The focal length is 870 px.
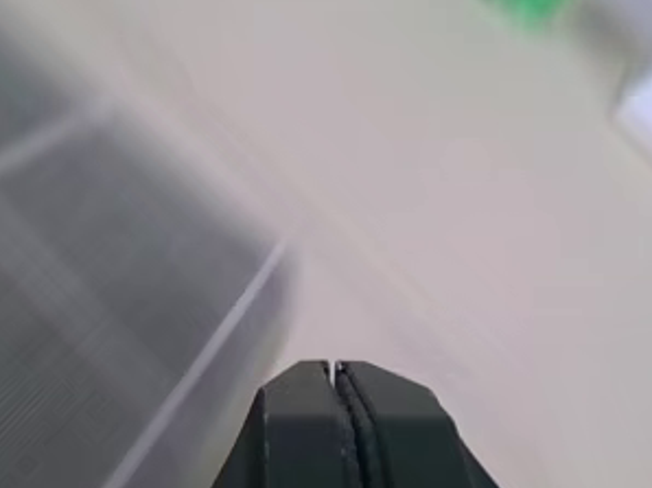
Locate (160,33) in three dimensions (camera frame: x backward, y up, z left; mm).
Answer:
(-240, 57, 45)

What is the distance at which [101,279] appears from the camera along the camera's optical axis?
156 mm

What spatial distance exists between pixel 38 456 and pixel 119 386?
0.073 ft

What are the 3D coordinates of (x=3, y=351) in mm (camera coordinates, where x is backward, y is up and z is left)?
(-131, -17, 51)

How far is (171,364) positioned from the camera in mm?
152

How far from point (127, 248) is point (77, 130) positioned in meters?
0.031

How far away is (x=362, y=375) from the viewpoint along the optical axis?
0.293ft

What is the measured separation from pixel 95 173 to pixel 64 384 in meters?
0.053

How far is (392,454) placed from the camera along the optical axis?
7.1 cm

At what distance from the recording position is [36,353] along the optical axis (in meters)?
0.135

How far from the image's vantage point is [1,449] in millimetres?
119

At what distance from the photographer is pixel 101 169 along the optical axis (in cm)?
17.5

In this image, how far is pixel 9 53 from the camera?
0.183 m

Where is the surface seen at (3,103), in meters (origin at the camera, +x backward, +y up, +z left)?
(-0.179, 0.029, 0.067)

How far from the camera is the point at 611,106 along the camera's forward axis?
44.7 cm
